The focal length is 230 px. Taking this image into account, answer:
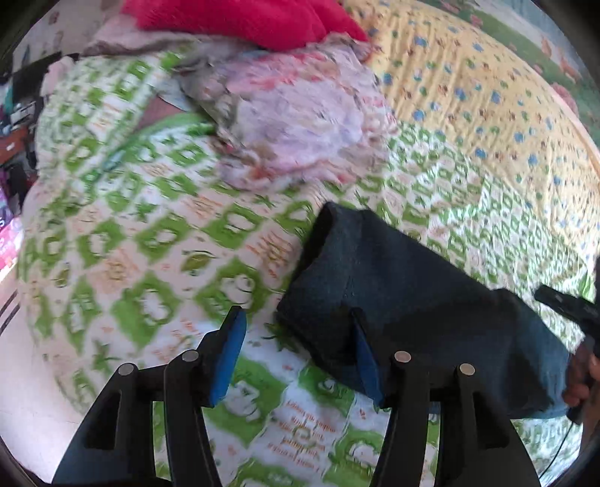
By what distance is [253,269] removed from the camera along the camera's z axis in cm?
17.1

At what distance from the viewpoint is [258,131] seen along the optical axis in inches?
10.29

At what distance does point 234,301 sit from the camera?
0.496 ft

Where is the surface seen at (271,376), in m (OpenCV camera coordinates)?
(-0.015, 0.078, 0.126)

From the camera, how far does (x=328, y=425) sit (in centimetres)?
11.1

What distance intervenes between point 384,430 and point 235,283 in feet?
0.497

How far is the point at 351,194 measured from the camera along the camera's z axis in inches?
10.85

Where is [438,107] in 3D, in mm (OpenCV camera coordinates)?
(373, -371, 425)

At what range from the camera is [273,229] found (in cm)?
20.3

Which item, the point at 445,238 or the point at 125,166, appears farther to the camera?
the point at 445,238

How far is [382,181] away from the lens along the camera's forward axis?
31.8 cm

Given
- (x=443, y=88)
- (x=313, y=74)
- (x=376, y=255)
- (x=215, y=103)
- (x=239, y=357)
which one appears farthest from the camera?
(x=443, y=88)

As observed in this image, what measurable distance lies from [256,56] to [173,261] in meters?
0.333

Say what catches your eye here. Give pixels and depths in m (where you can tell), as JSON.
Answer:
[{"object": "green-patterned bedsheet", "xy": [150, 232], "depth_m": 0.170}, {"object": "dark blue pants", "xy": [393, 292]}]

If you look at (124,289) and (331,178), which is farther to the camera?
(331,178)

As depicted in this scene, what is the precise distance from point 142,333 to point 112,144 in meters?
0.217

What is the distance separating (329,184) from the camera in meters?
0.273

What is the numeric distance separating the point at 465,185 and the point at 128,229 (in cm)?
61.2
